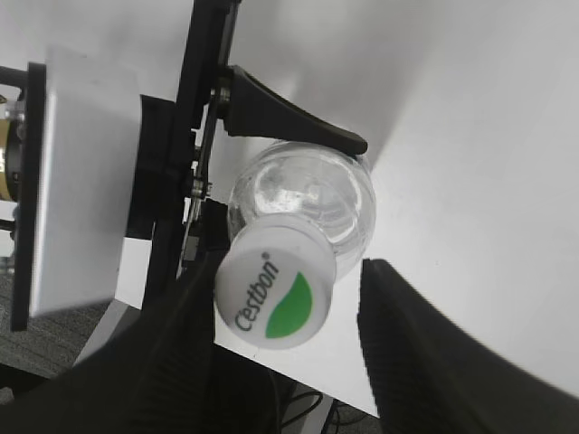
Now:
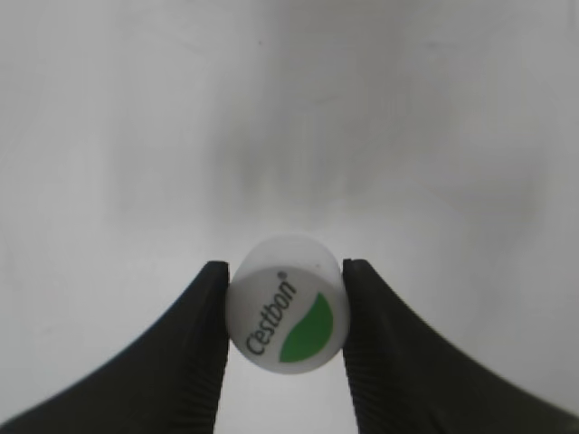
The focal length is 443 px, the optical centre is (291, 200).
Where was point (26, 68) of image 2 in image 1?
[519, 129]
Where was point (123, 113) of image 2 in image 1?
[555, 169]
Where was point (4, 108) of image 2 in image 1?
[494, 143]
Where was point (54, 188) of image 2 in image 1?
[493, 191]
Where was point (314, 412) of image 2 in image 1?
[557, 357]
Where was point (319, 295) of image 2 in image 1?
moved
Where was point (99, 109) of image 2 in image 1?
[543, 162]
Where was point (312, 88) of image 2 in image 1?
out of view
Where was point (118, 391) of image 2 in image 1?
on the gripper
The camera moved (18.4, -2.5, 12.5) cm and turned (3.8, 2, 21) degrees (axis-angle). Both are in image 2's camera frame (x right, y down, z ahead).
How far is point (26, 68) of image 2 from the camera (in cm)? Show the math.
In image 1: (519, 129)
Lens distortion: small
Corrected for the turn = (519, 129) rotated by (-3.8, -2, -21) degrees = (463, 87)
Parallax in x = 463 - 26 = 437 px
Pixels from centre = 463 - 291 = 172 px
Depth = (focal length * move right - pixels from centre * move ahead) / parallax = (443 * 18.4 - 172 * 12.5) / 437 = (8151.2 - 2150) / 437 = 6001.2 / 437 = 13.7 cm
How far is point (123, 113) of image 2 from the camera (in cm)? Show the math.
In image 1: (555, 169)
Lens distortion: small
Corrected for the turn = (555, 169) rotated by (-3.8, -2, -21) degrees = (510, 111)
Parallax in x = 510 - 123 = 387 px
Pixels from centre = 510 - 291 = 219 px
Depth = (focal length * move right - pixels from centre * move ahead) / parallax = (443 * 18.4 - 219 * 12.5) / 387 = (8151.2 - 2737.5) / 387 = 5413.7 / 387 = 14.0 cm
